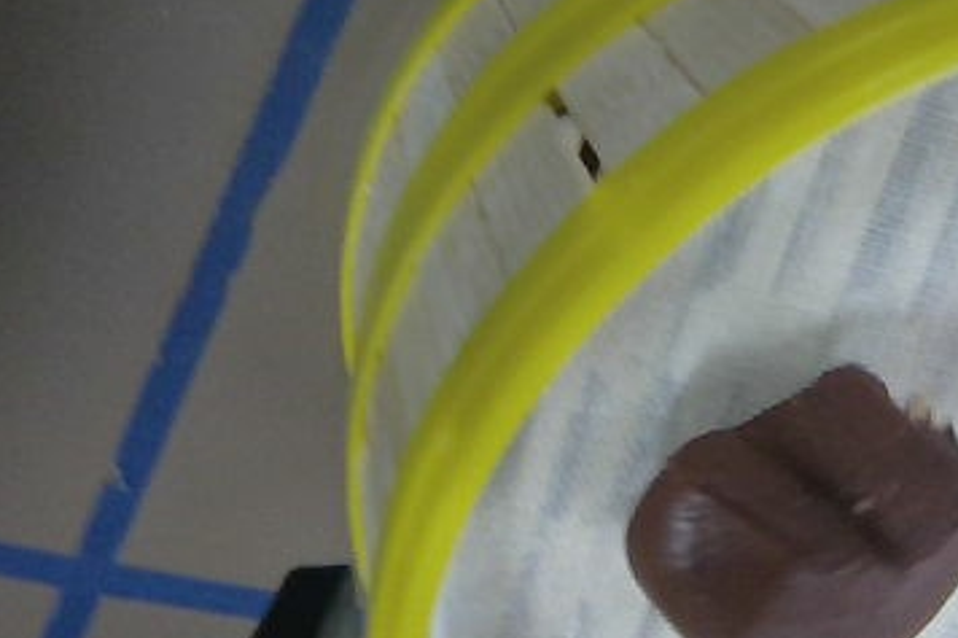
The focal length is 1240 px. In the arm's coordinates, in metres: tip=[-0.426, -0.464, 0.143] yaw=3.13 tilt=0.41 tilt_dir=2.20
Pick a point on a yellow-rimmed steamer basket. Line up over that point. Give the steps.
Yellow-rimmed steamer basket: at (805, 98)
Spot straight below the gripper: (613, 336)
Error right in the picture ≈ 0.019 m
Error up in the picture ≈ 0.055 m
Picture right, in the arm's axes = (cos(yaw), sin(yaw)) = (cos(3.13), sin(3.13)) = (-1.000, 0.012)
Picture up, in the arm's axes = (-sin(yaw), cos(yaw)) = (-0.012, -1.000)
Move = error right × picture right + error up × picture up = 0.019 × (-1.000, 0.012) + 0.055 × (-0.012, -1.000) = (-0.020, -0.055) m
Target = tip + move = (-0.426, -0.464) + (-0.020, -0.055) = (-0.446, -0.519) m
Distance to move = √((-0.020)² + (-0.055)²) = 0.059 m
Lined up already (within 0.02 m)? 0.059 ≥ 0.02, so no
